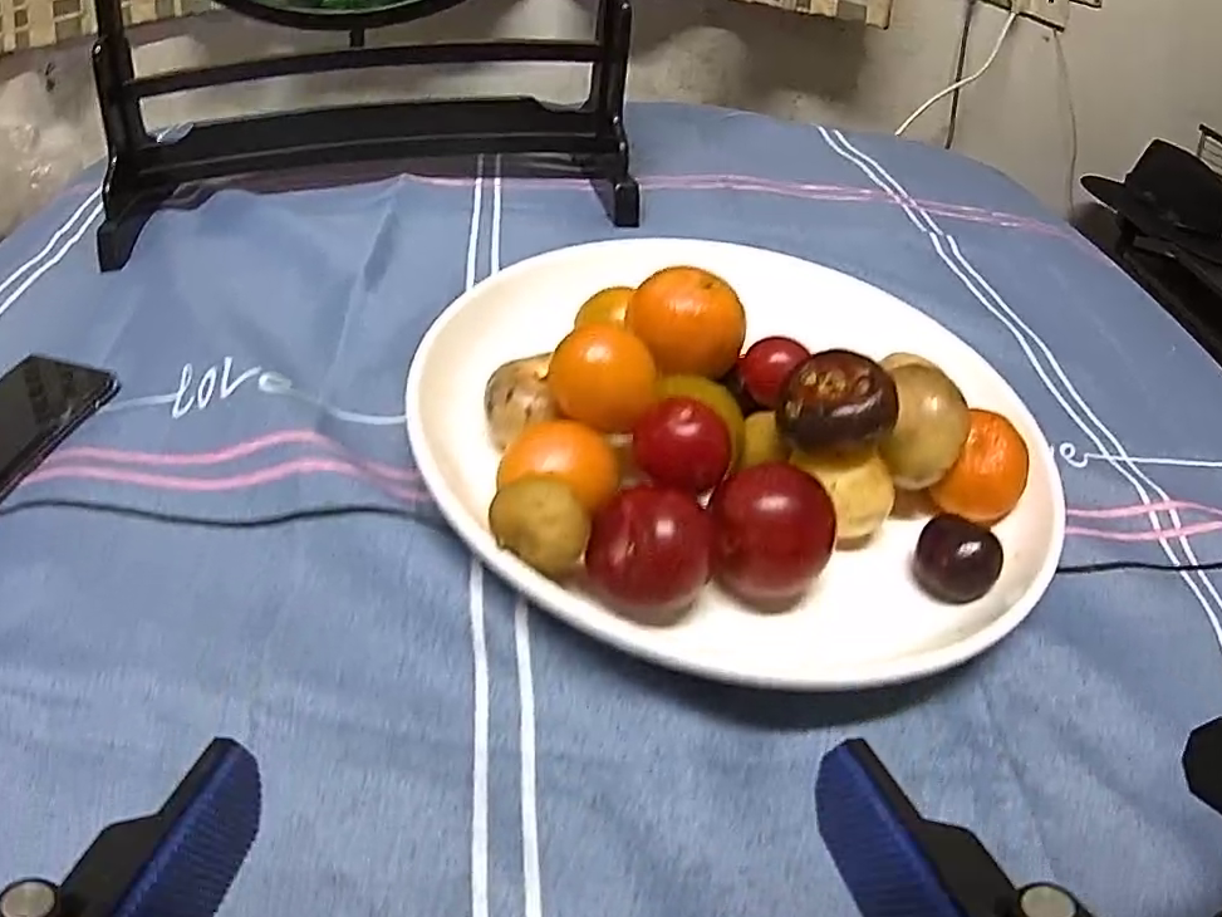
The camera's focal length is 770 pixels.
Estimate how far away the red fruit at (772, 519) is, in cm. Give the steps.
Actual span ≈ 4.4 cm
Edges: (770, 462), (777, 605)
Span in the image = √((777 − 770)² + (605 − 462)²) = 143 px
Distance from the camera = focal length × actual span ÷ span in the image = 770 × 4.4 ÷ 143 = 23.7 cm
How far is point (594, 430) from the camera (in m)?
0.246
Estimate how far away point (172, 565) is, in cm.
24.8
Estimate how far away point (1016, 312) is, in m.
0.390
